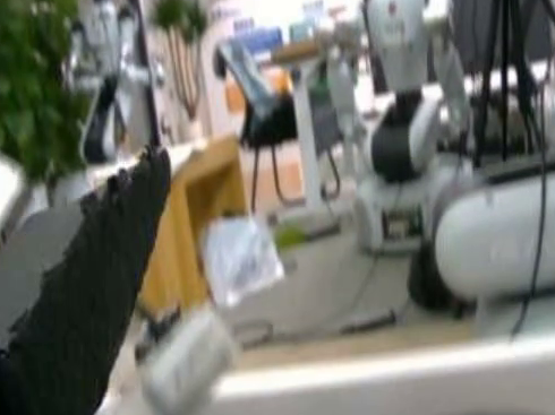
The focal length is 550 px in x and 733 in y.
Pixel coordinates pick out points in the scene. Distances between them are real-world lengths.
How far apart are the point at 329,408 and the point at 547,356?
0.174 m

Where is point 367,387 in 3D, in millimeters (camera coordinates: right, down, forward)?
(73, 108, 438)

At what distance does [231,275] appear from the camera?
2.102 m

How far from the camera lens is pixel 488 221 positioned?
0.910 m

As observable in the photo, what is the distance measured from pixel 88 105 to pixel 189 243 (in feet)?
5.395

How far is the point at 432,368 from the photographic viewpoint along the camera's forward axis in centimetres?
42.1

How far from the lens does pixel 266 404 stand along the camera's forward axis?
465mm

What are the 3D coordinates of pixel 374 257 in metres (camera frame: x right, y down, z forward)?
(0.392, 0.149, 2.187)

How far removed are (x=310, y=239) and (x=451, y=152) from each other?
0.774 m

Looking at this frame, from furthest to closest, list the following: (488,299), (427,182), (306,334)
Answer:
(427,182), (306,334), (488,299)

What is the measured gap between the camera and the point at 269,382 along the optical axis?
469 millimetres

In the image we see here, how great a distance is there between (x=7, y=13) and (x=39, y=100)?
0.378 meters

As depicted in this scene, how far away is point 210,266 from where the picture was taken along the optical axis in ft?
6.997

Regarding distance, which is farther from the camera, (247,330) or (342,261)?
(342,261)

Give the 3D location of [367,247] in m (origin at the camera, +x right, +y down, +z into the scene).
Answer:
(0.374, 0.121, 2.243)

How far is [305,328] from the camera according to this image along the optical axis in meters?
1.696

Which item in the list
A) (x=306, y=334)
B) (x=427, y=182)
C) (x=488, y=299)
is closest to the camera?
(x=488, y=299)

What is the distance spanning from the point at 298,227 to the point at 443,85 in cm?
90.0

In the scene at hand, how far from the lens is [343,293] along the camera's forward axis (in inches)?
74.91

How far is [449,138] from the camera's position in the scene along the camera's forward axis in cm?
216.9

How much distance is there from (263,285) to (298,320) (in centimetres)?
41.0

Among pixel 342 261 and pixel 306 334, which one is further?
pixel 342 261

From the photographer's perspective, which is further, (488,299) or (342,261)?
(342,261)
